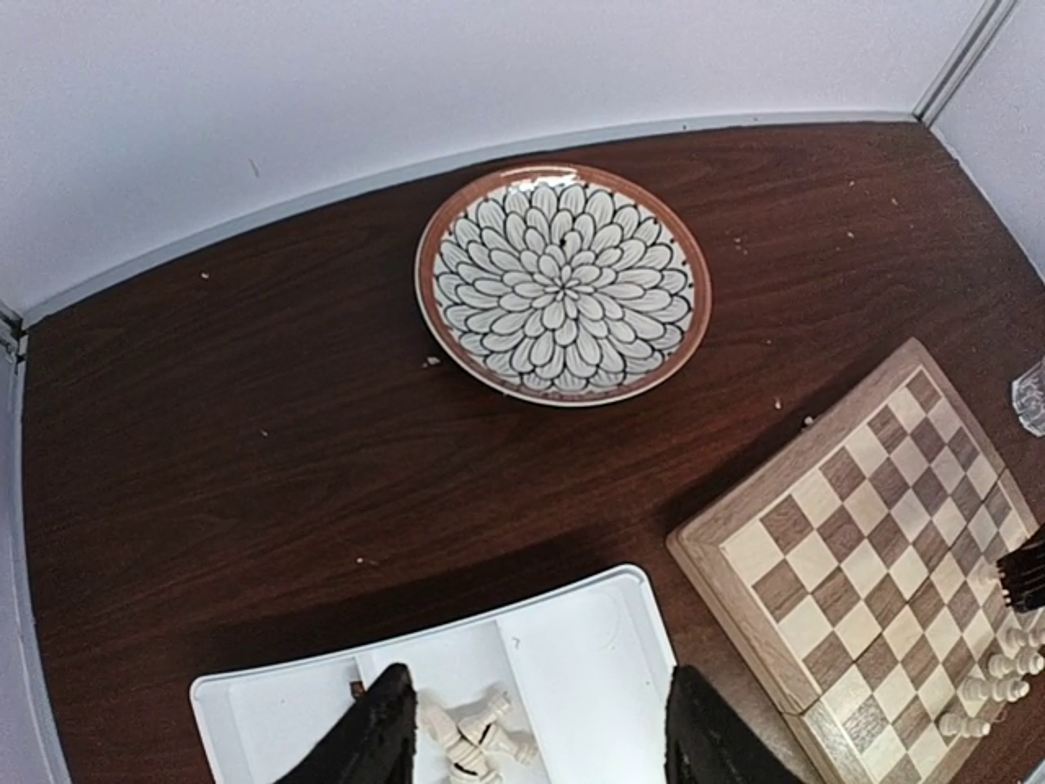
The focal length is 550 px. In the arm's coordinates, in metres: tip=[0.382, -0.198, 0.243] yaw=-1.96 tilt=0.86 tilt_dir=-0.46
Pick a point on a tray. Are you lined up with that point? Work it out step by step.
Tray: at (604, 655)
Going straight down, the gripper lands at: (512, 660)
Gap right in the picture ≈ 0.055 m
Gap up in the picture ≈ 0.002 m
Picture right, in the arm's axes = (cos(yaw), sin(yaw)) = (cos(-1.96), sin(-1.96)) = (-0.379, -0.925)
Picture up, in the arm's axes = (-sin(yaw), cos(yaw)) = (0.925, -0.379)
Move = gap right × picture right + gap up × picture up = 0.055 × (-0.379, -0.925) + 0.002 × (0.925, -0.379) = (-0.019, -0.052) m
Goal = tip + move = (0.382, -0.198) + (-0.019, -0.052) = (0.363, -0.250) m
Length of the move = √((-0.019)² + (-0.052)²) = 0.055 m
Lined up (within 0.02 m)? 0.055 ≥ 0.02, so no
